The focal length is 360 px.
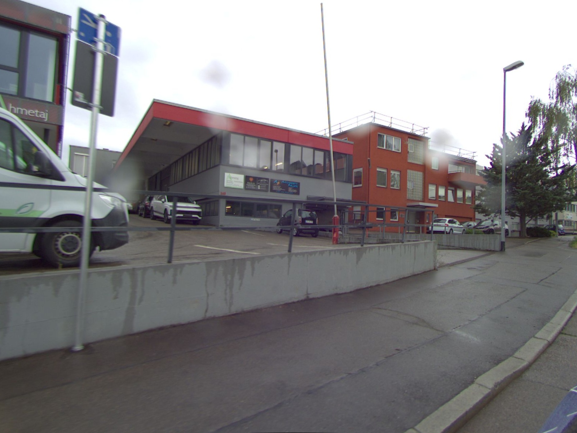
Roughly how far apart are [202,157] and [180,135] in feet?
6.47

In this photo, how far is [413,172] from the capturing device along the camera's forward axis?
3440 cm

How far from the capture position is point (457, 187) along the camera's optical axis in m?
42.4

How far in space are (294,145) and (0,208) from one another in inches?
878

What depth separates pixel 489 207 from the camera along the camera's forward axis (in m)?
30.2

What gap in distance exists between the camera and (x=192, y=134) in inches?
973

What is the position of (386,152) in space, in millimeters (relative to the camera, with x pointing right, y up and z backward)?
(8930, 5654, -32354)

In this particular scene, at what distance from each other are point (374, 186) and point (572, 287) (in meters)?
24.2

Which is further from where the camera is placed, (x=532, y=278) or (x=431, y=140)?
(x=431, y=140)

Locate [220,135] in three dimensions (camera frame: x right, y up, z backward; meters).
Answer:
(-4.01, 4.60, -21.20)

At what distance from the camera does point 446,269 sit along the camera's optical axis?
9605 mm

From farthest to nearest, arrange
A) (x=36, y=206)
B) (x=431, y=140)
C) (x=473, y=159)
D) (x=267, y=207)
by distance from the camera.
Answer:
(x=473, y=159) → (x=431, y=140) → (x=267, y=207) → (x=36, y=206)

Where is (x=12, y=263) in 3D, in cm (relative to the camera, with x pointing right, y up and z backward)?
(-434, -70, -571)

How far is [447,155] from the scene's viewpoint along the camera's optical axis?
41.5 metres

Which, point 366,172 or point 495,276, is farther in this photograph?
point 366,172

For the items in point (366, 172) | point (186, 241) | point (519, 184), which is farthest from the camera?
point (366, 172)

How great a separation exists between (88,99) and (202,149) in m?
21.5

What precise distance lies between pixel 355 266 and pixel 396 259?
1.64m

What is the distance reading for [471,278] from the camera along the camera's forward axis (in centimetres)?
846

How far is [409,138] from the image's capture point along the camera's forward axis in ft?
112

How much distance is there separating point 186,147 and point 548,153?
2817cm

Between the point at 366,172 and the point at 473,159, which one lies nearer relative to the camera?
the point at 366,172

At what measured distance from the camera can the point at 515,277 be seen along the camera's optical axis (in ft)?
29.1
